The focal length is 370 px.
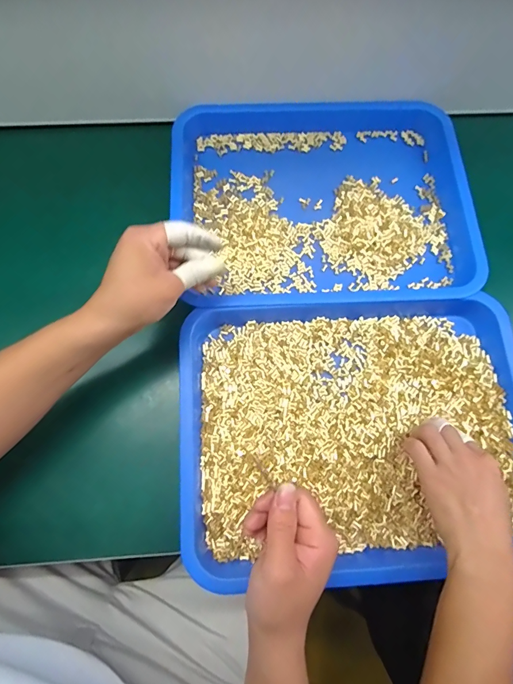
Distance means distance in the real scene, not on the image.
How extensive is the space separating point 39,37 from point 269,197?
0.38 metres

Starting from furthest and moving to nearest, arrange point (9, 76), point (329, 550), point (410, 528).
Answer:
point (9, 76), point (410, 528), point (329, 550)

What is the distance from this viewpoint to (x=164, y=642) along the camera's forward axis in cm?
43.6

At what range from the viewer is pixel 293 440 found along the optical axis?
1.346 feet

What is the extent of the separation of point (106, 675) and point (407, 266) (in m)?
0.55

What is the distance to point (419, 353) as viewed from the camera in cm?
43.2

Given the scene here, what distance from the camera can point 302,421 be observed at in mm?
417

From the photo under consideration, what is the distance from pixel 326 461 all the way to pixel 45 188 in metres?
0.57

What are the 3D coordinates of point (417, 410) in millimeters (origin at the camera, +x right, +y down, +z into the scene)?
(188, 80, 426)

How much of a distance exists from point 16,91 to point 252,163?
38.0 centimetres

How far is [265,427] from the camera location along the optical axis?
41.5cm

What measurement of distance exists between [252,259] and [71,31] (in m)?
0.41

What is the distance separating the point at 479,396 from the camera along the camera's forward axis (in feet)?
1.39

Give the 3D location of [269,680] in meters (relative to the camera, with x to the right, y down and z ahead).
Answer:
(0.010, 0.264, 0.285)

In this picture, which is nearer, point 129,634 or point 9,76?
point 129,634

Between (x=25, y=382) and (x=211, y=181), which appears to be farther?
(x=211, y=181)

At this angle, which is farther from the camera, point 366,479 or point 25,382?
point 366,479

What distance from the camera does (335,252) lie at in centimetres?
47.6

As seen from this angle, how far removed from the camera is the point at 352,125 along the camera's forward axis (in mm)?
527

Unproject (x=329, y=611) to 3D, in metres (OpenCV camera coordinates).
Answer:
(0.210, 0.771, 1.048)

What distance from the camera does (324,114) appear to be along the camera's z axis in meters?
0.52

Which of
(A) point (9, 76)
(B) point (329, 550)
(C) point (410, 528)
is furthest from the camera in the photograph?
(A) point (9, 76)

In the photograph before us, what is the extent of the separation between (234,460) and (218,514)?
2.24 inches
